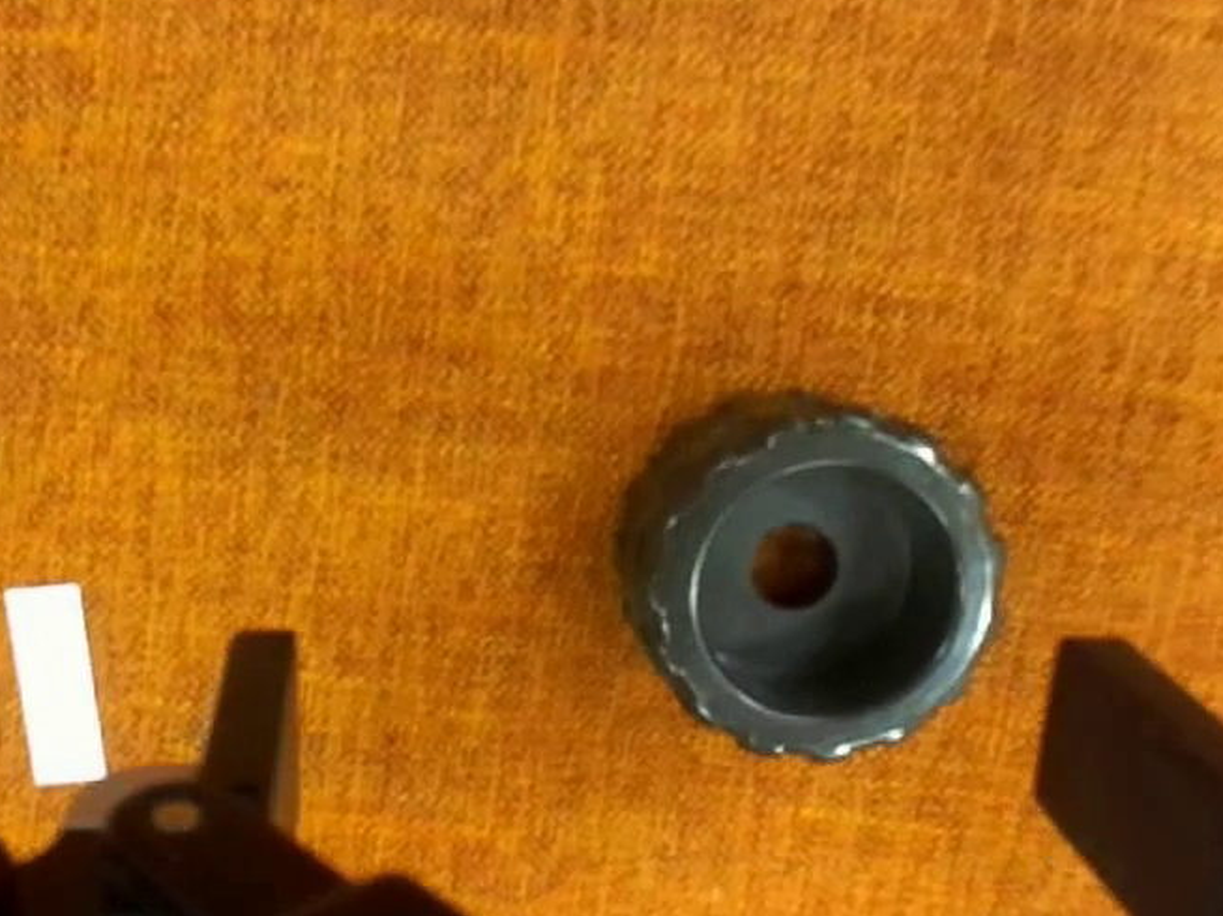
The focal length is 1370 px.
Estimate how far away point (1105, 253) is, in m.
0.245
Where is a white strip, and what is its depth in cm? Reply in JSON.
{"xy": [44, 607], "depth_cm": 25.4}
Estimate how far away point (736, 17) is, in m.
0.238
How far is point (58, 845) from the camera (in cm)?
12.0
